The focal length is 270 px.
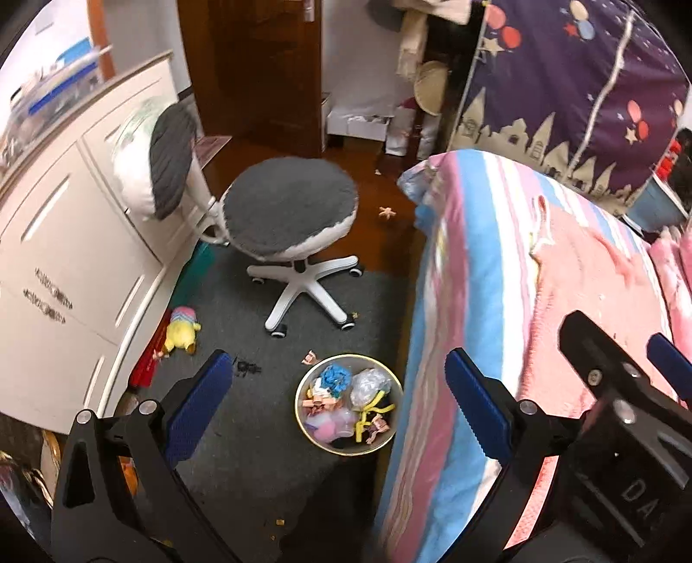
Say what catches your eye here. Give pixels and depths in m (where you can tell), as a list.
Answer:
- pale pink crumpled paper scrap [309,357]: 0.844 m
- round metal wastebasket [303,416]: 0.554 m
- white drawer cabinet [65,243]
- small black scrap [248,368]: 0.815 m
- grey carpet [242,438]: 0.696 m

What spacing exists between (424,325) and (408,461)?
0.940ft

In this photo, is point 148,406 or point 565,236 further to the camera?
point 565,236

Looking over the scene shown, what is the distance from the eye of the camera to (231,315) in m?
0.909

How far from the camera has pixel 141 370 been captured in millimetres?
694

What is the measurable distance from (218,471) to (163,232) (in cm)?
77.0

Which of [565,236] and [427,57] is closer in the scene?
[565,236]

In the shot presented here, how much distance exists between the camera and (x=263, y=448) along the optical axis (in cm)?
68.4

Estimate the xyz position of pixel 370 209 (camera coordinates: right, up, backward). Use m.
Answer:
(0.132, 0.320, -1.207)

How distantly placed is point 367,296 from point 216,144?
59.94 inches

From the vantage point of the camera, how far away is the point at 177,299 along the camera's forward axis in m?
0.865

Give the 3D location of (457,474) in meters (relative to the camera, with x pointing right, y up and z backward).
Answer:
(0.151, -0.257, -0.259)

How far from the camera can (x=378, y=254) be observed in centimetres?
107.1

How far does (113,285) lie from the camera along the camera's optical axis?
1.694ft

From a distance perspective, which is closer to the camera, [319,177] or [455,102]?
[319,177]

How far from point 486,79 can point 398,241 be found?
0.801 m

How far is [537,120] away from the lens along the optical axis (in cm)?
74.5

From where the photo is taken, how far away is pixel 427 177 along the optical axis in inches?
29.28
